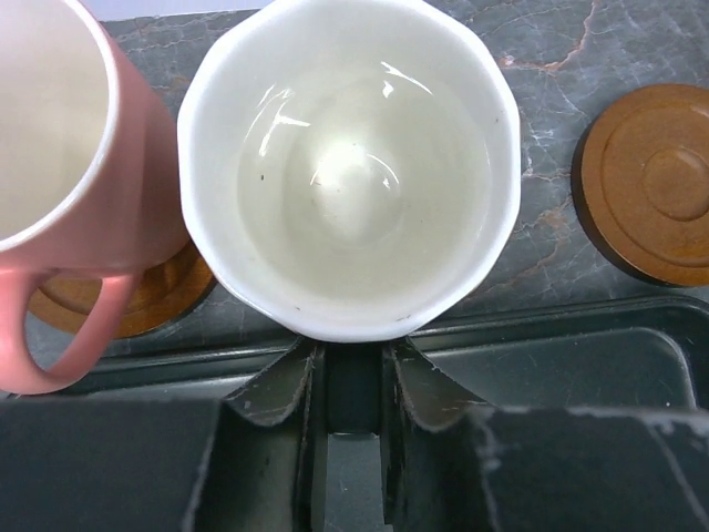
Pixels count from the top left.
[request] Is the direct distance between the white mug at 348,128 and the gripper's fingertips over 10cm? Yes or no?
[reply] No.
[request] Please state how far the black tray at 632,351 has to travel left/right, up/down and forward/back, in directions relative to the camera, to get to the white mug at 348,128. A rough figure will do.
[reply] 14cm to the left / 9cm up / 7cm back.
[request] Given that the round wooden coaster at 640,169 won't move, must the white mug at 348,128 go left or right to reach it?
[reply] Right.
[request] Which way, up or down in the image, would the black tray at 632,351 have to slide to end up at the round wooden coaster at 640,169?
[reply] Up.
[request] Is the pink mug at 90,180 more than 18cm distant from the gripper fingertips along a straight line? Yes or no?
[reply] No.
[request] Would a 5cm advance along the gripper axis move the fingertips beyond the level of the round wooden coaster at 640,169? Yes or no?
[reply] No.
